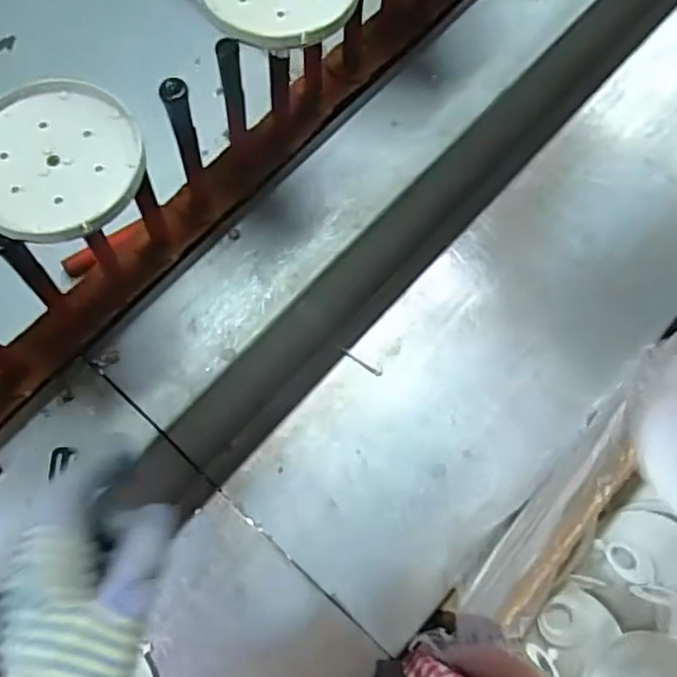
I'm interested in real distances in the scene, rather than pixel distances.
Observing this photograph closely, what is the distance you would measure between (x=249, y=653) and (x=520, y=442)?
1.182ft

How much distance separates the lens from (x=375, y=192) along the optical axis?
620 mm

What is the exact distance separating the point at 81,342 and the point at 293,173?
0.812 ft

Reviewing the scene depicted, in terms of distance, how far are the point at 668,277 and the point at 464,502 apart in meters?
0.350

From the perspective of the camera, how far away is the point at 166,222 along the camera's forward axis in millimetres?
551

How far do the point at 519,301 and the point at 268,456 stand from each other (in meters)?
0.338

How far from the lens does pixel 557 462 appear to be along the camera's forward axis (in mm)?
710

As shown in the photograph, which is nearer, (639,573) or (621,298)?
(639,573)

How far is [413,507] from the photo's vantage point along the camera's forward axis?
0.707 meters

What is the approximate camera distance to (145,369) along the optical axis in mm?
554

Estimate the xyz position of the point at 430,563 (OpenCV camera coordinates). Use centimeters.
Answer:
(9.3, 22.9, 68.1)

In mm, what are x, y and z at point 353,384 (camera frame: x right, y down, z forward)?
(16, 51, 744)

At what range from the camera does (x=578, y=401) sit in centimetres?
75.7

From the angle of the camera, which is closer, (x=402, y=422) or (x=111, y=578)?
(x=111, y=578)

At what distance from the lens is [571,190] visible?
83.3cm

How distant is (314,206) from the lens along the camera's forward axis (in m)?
0.609

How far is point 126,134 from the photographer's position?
0.413m

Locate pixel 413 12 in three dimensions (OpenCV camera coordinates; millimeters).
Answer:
(69, -309, 649)

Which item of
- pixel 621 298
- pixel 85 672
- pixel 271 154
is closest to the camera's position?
pixel 85 672

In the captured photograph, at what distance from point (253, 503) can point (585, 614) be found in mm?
345

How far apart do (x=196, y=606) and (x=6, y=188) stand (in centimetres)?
45.4

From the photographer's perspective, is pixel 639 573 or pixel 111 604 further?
pixel 639 573

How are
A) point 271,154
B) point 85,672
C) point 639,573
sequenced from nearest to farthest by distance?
point 85,672
point 271,154
point 639,573
